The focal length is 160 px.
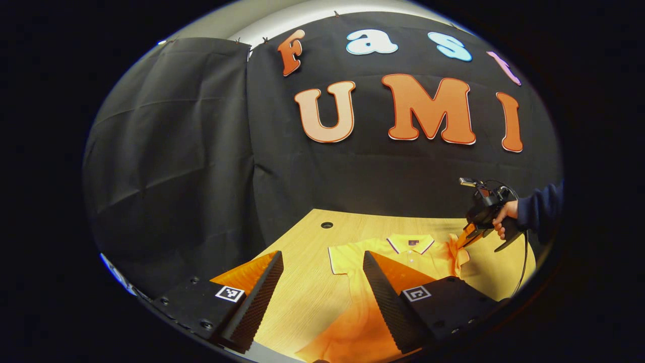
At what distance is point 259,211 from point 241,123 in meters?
0.581

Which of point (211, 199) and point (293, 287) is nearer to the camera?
point (293, 287)

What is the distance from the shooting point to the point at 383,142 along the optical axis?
60.6 cm

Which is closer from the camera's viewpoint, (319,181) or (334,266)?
(334,266)

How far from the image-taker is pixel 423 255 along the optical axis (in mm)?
407

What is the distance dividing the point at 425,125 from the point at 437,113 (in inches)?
3.26

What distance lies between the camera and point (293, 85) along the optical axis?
688 mm

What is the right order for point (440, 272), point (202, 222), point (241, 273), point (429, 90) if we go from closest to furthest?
point (241, 273), point (440, 272), point (429, 90), point (202, 222)

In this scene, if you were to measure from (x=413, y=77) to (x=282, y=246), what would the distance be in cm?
92.3

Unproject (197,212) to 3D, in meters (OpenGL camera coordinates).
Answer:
(-0.564, -0.139, -0.564)

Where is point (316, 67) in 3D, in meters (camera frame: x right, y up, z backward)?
(-0.026, 0.661, -0.599)

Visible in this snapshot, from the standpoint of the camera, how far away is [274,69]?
0.683 metres

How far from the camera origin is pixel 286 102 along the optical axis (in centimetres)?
74.3

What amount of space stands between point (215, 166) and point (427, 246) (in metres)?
0.975

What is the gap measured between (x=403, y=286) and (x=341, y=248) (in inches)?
19.30

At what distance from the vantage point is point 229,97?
0.662m

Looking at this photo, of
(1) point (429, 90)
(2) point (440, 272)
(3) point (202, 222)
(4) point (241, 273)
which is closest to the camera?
(4) point (241, 273)

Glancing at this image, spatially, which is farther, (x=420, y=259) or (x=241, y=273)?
(x=420, y=259)

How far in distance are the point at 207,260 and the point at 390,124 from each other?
109.6 cm

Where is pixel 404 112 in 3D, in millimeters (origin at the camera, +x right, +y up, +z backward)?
(316, 317, -501)

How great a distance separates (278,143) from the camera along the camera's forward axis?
0.812 meters

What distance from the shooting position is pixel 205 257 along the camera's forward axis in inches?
21.97

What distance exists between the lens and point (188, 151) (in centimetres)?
51.5
